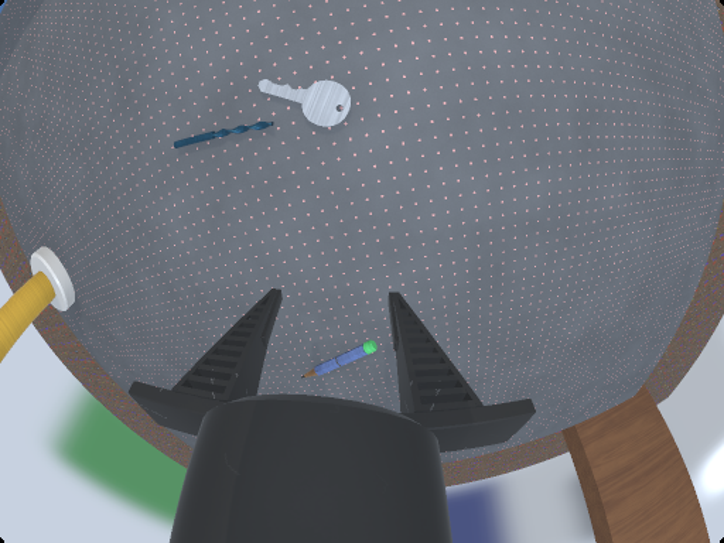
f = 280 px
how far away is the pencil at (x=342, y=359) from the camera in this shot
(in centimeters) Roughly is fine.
23 cm.

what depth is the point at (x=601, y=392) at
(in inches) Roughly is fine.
12 in.

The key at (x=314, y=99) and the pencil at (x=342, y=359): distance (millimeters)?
195 mm.

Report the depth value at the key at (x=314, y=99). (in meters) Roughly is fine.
0.13 m.

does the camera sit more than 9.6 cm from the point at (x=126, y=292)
Yep.

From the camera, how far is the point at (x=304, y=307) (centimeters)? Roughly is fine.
21 cm.

